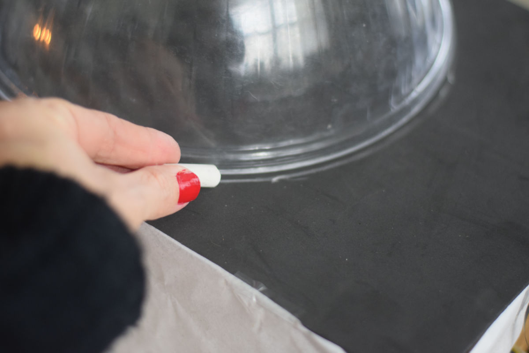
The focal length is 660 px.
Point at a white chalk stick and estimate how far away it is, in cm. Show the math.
Position in the image: (204, 174)
Opposite edges: (178, 163), (220, 181)
Span in pixels = sqrt((220 - 178)^2 + (181 - 163)^2) = 46 px
True span: about 2.0 cm
Depth = focal length * true span / span in pixels = 660 * 2.0 / 46 = 28.7 cm
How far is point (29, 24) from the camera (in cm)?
29.1
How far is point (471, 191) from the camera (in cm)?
30.6
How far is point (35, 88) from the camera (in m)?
0.30
